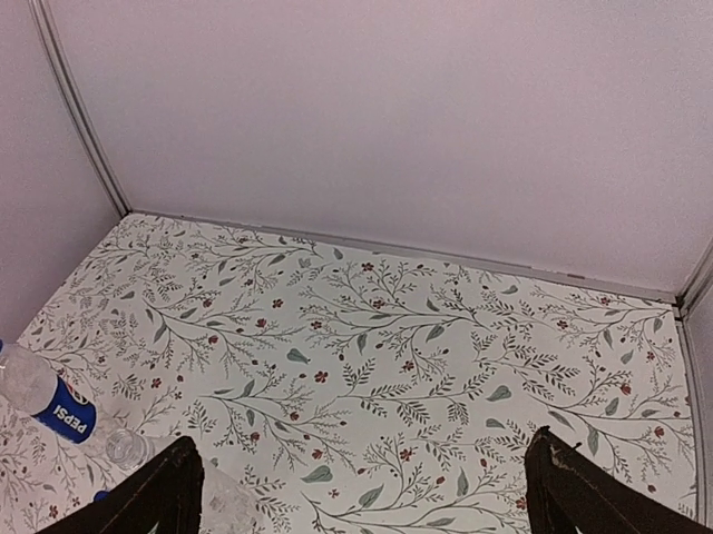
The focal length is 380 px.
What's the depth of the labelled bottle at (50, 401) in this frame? 28.6 centimeters
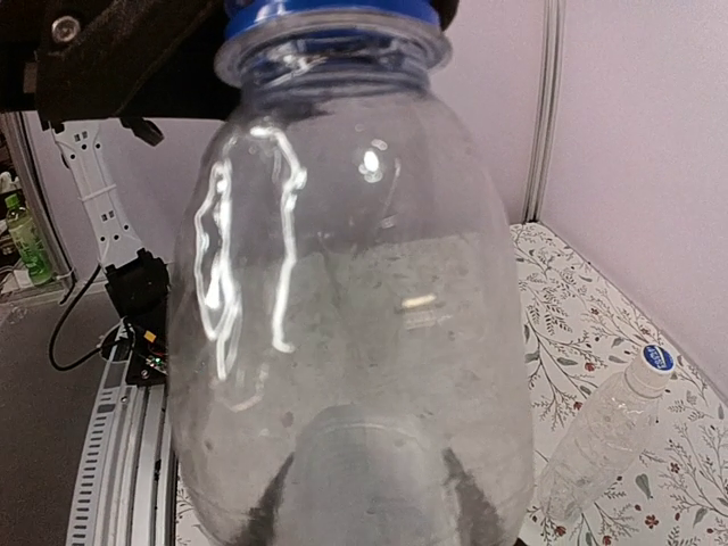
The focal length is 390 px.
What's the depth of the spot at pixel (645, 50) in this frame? 42.9 centimeters
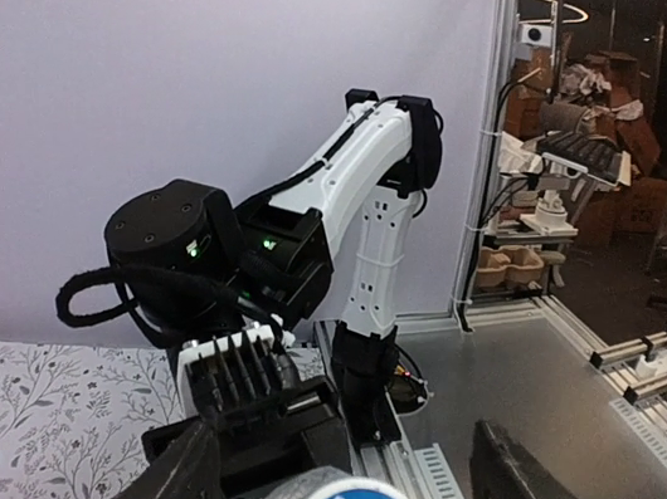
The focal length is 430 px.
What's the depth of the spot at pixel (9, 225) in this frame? 62.9 centimeters
